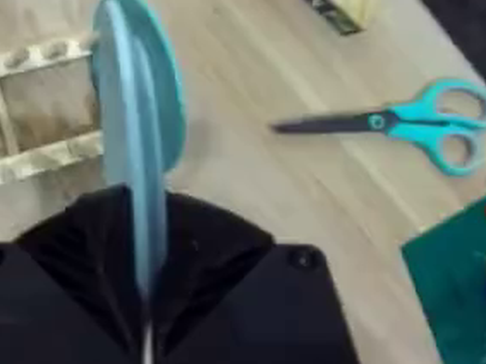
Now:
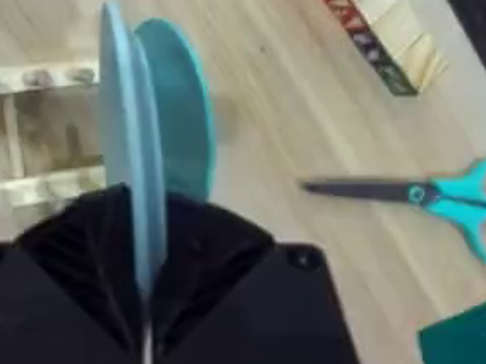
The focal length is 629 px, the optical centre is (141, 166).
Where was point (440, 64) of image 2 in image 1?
[377, 1]
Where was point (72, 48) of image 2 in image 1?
[45, 32]
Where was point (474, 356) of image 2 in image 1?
[455, 263]
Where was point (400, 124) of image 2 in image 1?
[352, 61]
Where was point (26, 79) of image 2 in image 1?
[7, 64]
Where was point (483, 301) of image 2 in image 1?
[455, 211]
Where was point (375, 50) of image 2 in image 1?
out of view
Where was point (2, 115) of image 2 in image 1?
out of view
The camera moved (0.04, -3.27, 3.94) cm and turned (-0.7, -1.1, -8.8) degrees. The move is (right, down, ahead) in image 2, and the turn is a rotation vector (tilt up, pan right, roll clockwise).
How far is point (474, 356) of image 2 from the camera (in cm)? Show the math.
In image 1: (455, 263)
Lens distortion: small
Corrected for the turn = (455, 263) rotated by (0.7, 1.1, 8.8) degrees = (451, 304)
Parallax in y = 304 - 356 = -52 px
Pixels from centre = 304 - 166 = 138 px
Depth = (focal length * move down - pixels from centre * move ahead) / parallax = (629 * (-3.27) - 138 * 3.94) / (-52) = (-2056.83 - 543.72) / (-52) = -2600.55 / (-52) = 50.0 cm
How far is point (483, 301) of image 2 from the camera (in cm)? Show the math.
In image 1: (455, 211)
Lens distortion: small
Corrected for the turn = (455, 211) rotated by (0.7, 1.1, 8.8) degrees = (460, 253)
Parallax in y = 253 - 301 = -48 px
Pixels from centre = 253 - 166 = 87 px
Depth = (focal length * move down - pixels from centre * move ahead) / parallax = (629 * (-3.27) - 87 * 3.94) / (-48) = (-2056.83 - 342.78) / (-48) = -2399.61 / (-48) = 50.0 cm
